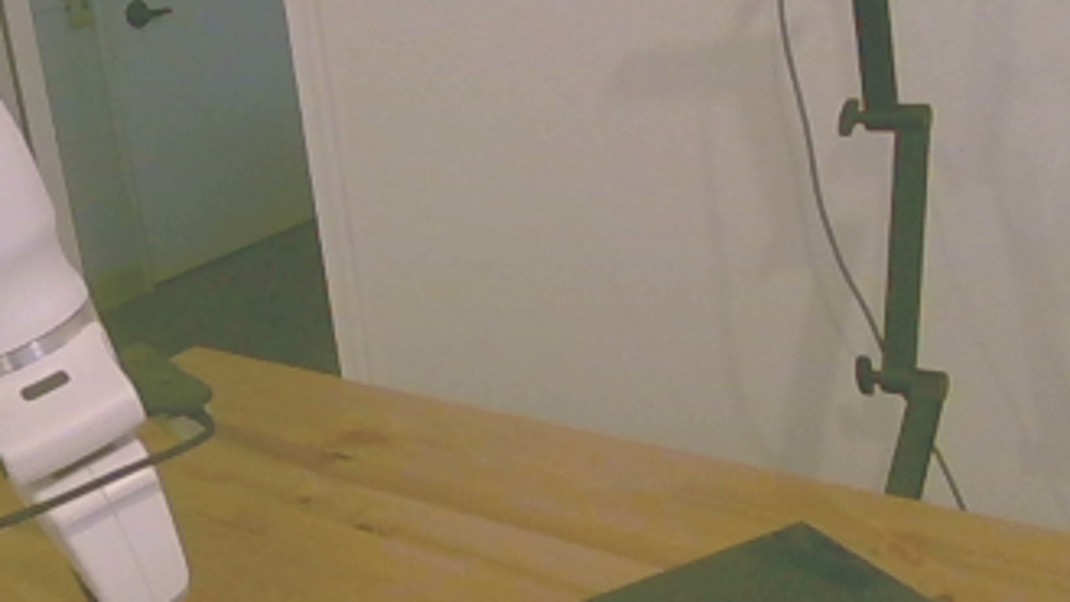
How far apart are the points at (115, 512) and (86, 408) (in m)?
0.046
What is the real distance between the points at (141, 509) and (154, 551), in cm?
2.0
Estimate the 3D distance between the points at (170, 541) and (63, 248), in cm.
14.4
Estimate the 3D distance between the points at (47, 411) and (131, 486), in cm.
4.9
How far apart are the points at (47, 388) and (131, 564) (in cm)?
8.5
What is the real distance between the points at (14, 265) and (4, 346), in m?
0.037
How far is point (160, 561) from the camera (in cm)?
55.5
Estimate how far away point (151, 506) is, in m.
0.553
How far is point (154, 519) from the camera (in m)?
0.553
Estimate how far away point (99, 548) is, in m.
0.543
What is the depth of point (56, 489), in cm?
54.4
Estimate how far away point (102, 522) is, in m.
0.544
